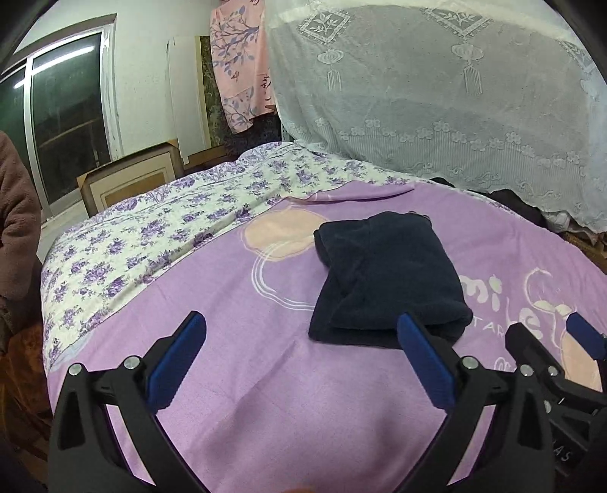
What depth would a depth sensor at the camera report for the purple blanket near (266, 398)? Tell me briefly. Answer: 0.175 meters, roughly.
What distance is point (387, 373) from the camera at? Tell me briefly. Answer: 0.188 meters or so.
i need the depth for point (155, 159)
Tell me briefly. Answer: Approximately 1.107 meters.
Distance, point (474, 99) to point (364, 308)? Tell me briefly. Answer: I'd say 0.656 meters.
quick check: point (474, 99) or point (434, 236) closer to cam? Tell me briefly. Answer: That would be point (434, 236).
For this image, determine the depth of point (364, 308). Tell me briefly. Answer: It's about 0.212 meters away.
